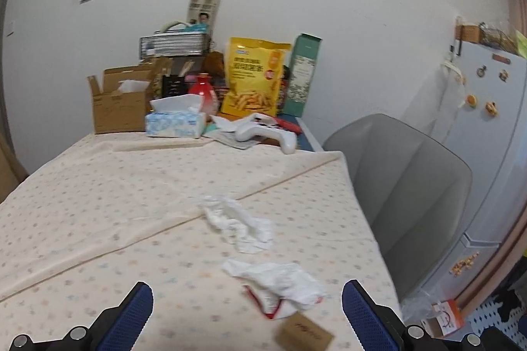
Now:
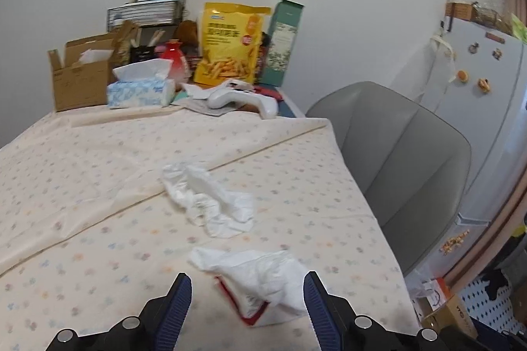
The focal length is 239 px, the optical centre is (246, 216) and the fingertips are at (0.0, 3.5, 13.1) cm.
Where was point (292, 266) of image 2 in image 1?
[300, 274]
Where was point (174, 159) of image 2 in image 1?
[209, 188]
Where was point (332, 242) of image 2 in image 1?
[334, 260]
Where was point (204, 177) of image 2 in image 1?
[236, 206]
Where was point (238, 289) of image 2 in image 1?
[260, 291]
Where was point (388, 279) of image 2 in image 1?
[379, 291]
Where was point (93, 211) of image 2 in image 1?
[144, 228]
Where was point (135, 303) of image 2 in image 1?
[181, 299]
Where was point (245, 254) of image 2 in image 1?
[265, 265]
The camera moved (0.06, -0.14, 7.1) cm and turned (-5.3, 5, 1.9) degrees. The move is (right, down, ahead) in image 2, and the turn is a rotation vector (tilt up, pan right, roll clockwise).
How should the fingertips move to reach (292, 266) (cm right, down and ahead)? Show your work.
Match in image 1: (300, 274)
Lens distortion: too large to triangulate
Estimated depth ≈ 19.4 cm
Right of the camera ≈ 3.9 cm
Down from the camera ≈ 4.1 cm
Offset = (right, down, depth) - fingertips = (3.9, 4.1, 19.4) - (0.0, 3.5, 13.1) = (3.9, 0.6, 6.3) cm
Is that point where the fingertips would close? no
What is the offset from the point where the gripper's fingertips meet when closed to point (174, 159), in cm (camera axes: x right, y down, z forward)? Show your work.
Match in image 1: (209, 188)
Lens distortion: too large to triangulate
Estimated depth ≈ 31.3 cm
Right of the camera ≈ -9.9 cm
Down from the camera ≈ -8.0 cm
Offset = (right, down, depth) - fingertips = (-9.9, -8.0, 31.3) - (0.0, 3.5, 13.1) = (-9.9, -11.5, 18.2) cm
Is that point where the fingertips would close? no
